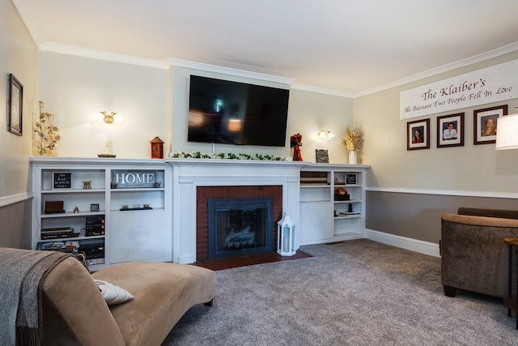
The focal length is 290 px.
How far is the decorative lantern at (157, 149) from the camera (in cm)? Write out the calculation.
Edges: (157, 136), (157, 158)
Real size ≈ 28.9 cm
Apparent size = 158 - 136 = 22 px
Depth = focal length * real size / apparent size = 290 * 28.9 / 22 = 381.0 cm
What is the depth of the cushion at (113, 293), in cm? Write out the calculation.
Edges: (94, 281), (133, 298)
Real size ≈ 22.7 cm
Apparent size = sqrt((133 - 94)^2 + (298 - 281)^2) = 43 px
Depth = focal length * real size / apparent size = 290 * 22.7 / 43 = 153.1 cm
